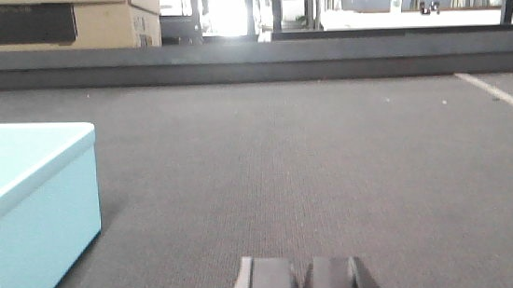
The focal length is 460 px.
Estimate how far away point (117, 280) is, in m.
0.342
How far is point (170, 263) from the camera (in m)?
0.361
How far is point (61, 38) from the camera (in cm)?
95.8
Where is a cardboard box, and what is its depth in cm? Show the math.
Position in the image: (113, 25)
Edges: (79, 5), (80, 48)
Apparent size = √((80 − 79)² + (48 − 5)²) = 43 px
Actual size ≈ 8.7 cm
Depth = focal length × actual size ÷ apparent size = 460 × 8.7 ÷ 43 = 93.1 cm
